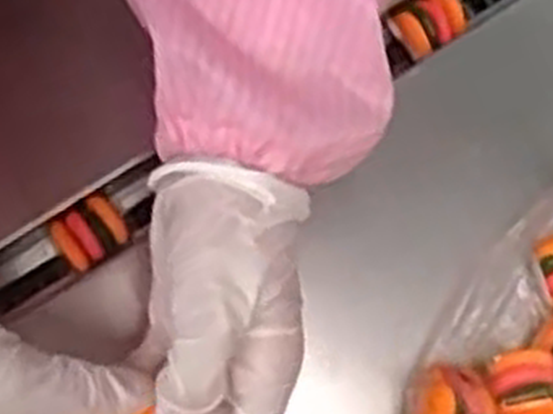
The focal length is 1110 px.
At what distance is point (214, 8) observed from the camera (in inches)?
15.25

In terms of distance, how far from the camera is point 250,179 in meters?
0.379

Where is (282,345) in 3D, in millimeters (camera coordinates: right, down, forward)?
(2, 46, 384)

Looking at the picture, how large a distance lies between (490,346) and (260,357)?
0.601 ft

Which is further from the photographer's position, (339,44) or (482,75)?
(482,75)

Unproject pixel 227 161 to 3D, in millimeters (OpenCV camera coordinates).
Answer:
(-17, -15, 378)

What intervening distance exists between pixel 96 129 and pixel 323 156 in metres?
0.261

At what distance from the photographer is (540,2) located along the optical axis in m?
0.590

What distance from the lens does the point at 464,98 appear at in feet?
1.946

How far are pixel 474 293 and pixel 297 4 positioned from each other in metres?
0.220

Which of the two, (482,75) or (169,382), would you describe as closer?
(169,382)

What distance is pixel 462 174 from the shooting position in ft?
1.930

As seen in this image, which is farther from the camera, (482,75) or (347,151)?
(482,75)

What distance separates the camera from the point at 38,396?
0.363 meters

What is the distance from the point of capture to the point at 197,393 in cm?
37.4

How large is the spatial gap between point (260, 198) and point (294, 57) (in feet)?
0.169

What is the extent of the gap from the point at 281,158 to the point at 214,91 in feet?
0.104

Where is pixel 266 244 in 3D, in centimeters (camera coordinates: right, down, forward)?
(-0.3, 1.2, 37.5)

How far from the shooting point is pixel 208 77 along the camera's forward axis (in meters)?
0.366

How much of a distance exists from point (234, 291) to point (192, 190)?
3.9 centimetres

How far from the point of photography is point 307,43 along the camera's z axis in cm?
38.5
